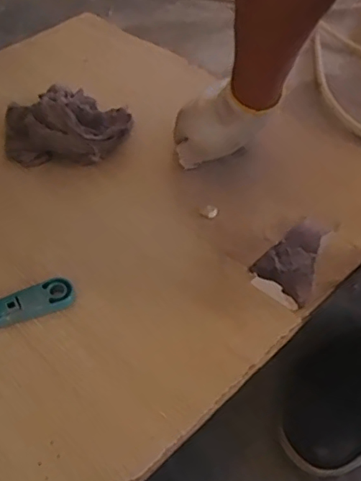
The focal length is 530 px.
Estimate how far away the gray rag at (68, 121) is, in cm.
65.8
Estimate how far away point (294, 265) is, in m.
0.541
